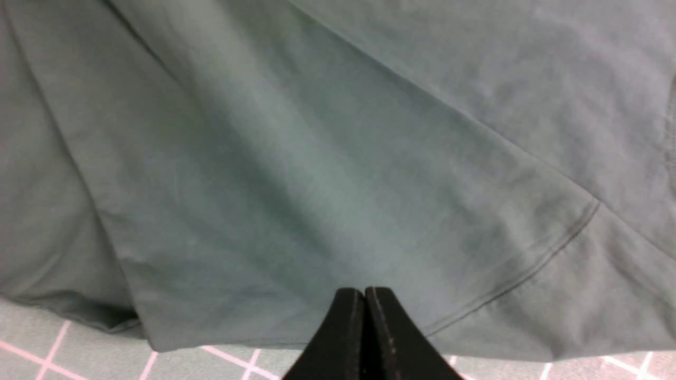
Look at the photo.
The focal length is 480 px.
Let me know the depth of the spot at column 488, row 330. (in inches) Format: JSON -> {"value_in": 10.0}
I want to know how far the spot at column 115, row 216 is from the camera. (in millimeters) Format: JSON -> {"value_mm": 251}
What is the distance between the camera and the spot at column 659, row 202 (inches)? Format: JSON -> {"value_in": 10.3}
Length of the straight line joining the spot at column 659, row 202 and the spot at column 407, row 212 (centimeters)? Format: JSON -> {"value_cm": 13.8}
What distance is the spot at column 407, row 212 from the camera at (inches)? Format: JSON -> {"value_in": 10.1}
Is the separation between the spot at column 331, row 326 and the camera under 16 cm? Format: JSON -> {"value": true}
